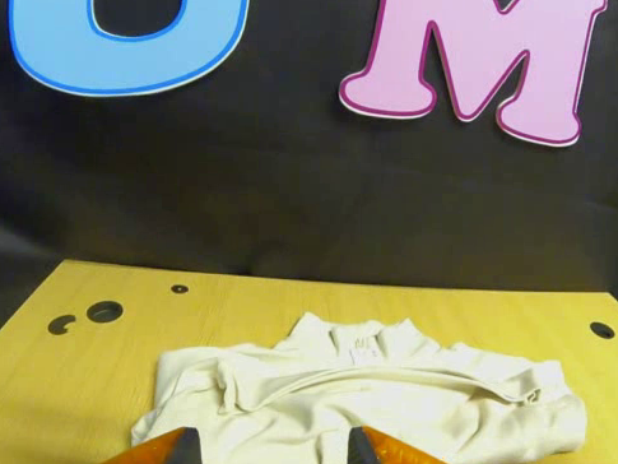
The distance from the camera to the folded cream-white fabric garment at (x=356, y=404) comes out to 358 millimeters.
The actual distance between the spot at (x=430, y=293) and the spot at (x=261, y=56) is close to 500 millimeters.
The camera is separated from the pale wooden counter at (x=26, y=398) by 355 millimeters.
The spot at (x=189, y=80) has a depth from the camera of 419 millimeters.
The image puts the spot at (x=496, y=333) at a depth of 576 millimeters.
From where the picture was taken, the spot at (x=430, y=293) is about 673 millimeters away.
